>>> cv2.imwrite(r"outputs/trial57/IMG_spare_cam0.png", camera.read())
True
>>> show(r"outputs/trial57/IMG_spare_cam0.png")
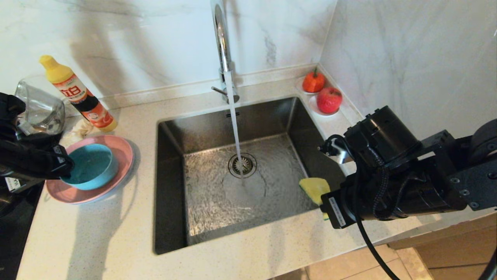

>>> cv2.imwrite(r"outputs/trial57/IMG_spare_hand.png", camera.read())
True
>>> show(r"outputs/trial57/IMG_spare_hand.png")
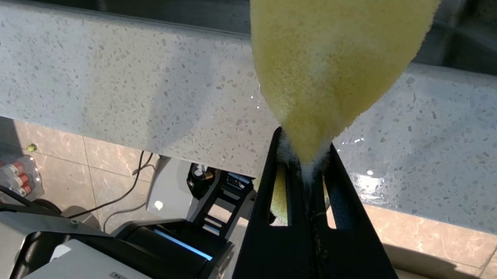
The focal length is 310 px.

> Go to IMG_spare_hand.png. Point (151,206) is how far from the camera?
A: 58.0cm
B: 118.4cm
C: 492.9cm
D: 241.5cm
B
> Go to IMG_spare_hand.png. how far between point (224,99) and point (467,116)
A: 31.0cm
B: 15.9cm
B
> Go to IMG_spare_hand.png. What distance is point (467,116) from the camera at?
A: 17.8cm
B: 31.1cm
A
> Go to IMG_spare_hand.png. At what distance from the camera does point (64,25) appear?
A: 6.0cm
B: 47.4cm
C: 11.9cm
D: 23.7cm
D
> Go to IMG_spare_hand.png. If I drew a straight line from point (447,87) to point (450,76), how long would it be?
0.6cm.
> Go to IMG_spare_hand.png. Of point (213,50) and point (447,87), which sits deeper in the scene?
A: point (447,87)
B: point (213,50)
B
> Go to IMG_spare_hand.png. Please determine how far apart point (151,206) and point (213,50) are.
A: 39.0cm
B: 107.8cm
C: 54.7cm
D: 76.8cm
B
